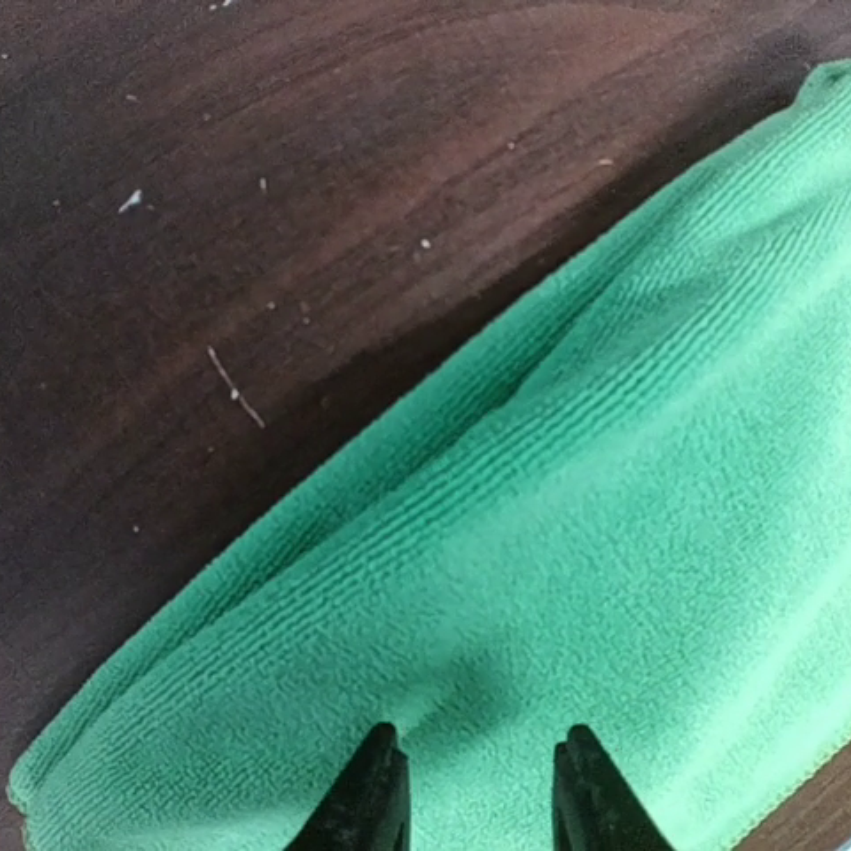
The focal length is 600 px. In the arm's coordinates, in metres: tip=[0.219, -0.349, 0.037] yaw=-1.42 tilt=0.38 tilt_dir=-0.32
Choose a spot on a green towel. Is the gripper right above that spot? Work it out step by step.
Green towel: at (697, 504)
Spot straight below the gripper: (469, 717)
Offset right in the image ~ 0.044 m
Offset up in the image ~ 0.040 m
Image right, in the arm's axes = (cos(yaw), sin(yaw)) = (cos(-1.42), sin(-1.42)) = (0.150, -0.989)
Image up, in the arm's axes = (-sin(yaw), cos(yaw)) = (0.989, 0.150)
Move = offset right * image right + offset up * image up = 0.044 * (0.150, -0.989) + 0.040 * (0.989, 0.150) = (0.046, -0.038) m
Goal = tip + move = (0.219, -0.349) + (0.046, -0.038) = (0.265, -0.387) m
Distance to move = sqrt(0.046**2 + (-0.038)**2) = 0.060 m
Lined up (within 0.02 m)? 0.060 >= 0.02, so no
